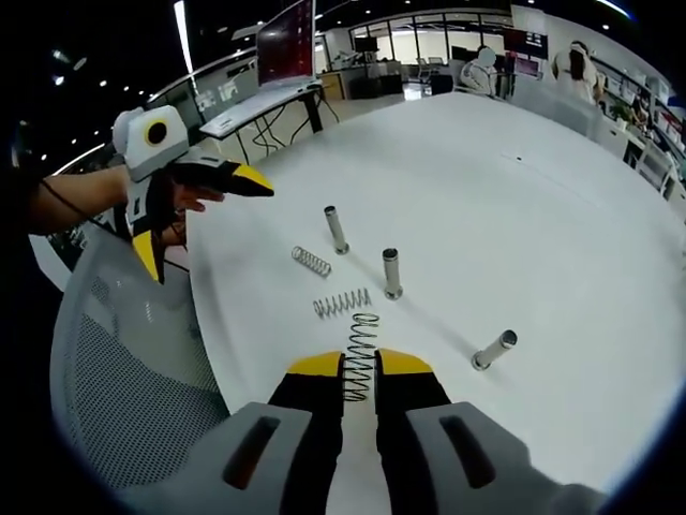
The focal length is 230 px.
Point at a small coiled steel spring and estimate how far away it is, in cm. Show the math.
Position in the image: (346, 300)
Opposite edges: (314, 310), (369, 295)
Span in pixels = √((369 − 314)² + (310 − 295)²) = 57 px
Actual span ≈ 5.4 cm
Depth = focal length × actual span / span in pixels = 230 × 5.4 / 57 = 21.8 cm
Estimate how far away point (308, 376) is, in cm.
8.2
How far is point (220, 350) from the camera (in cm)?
19.8
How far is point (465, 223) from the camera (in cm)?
24.9
